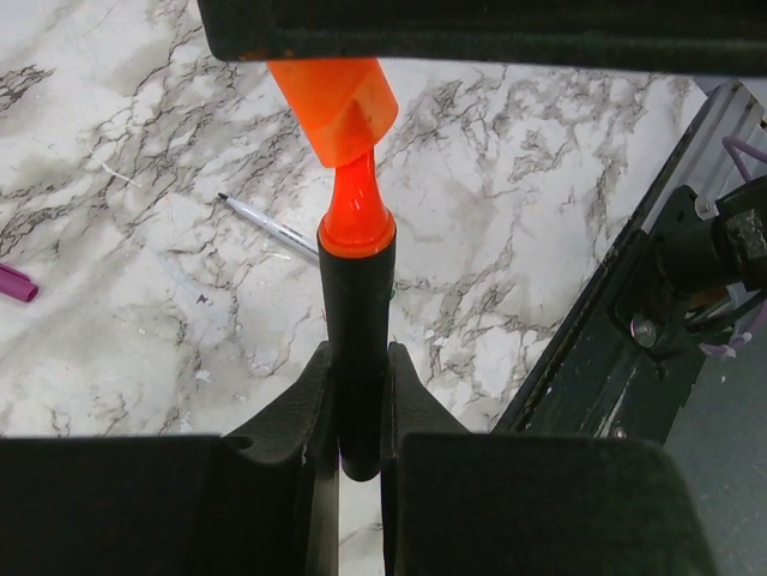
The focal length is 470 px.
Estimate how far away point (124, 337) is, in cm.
27.1
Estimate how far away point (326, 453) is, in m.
0.094
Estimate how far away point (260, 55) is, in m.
0.070
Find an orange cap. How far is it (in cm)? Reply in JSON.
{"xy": [342, 101], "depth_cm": 8.4}
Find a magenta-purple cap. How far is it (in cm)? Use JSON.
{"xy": [17, 285], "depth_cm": 25.0}
